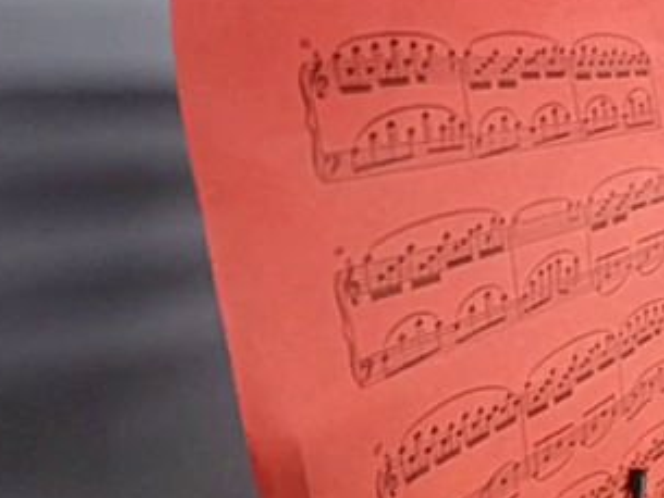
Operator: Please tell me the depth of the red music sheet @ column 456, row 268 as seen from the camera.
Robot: 18.1 centimeters.
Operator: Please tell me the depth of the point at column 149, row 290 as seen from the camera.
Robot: 61.3 centimeters from the camera.
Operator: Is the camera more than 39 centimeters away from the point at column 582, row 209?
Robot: Nope
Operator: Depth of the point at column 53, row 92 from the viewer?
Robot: Roughly 50.0 centimeters.
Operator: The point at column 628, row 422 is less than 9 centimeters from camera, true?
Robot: Nope
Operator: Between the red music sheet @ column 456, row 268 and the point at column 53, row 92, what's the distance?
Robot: That's roughly 41.3 centimeters.
